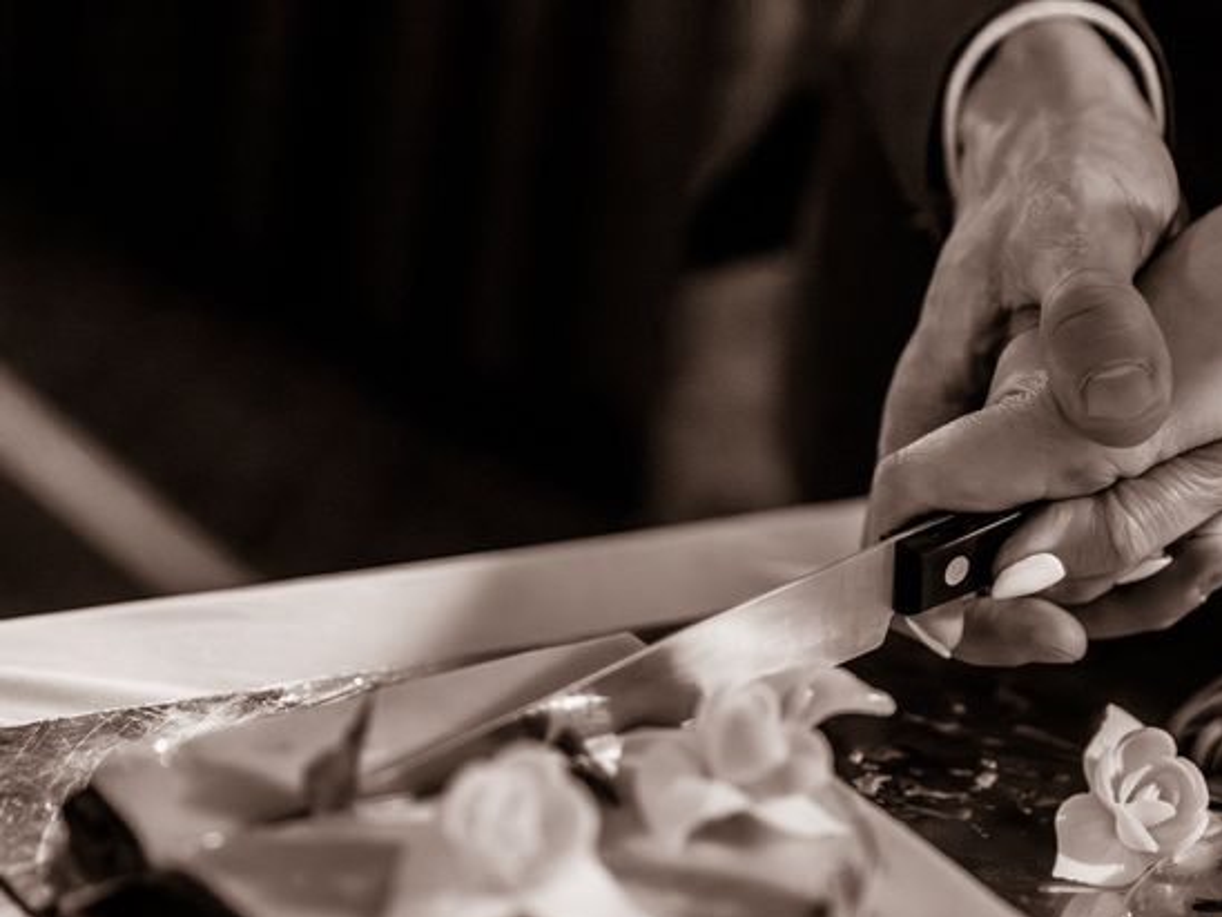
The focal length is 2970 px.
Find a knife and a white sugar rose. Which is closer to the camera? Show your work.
Knife: pixel (736, 648), depth ≈ 70.5 cm
White sugar rose: pixel (513, 860), depth ≈ 60.4 cm
Compare the depths: 60.4 < 70.5
Answer: white sugar rose
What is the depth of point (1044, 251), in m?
0.862
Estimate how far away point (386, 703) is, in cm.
65.8
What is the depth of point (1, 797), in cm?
70.2
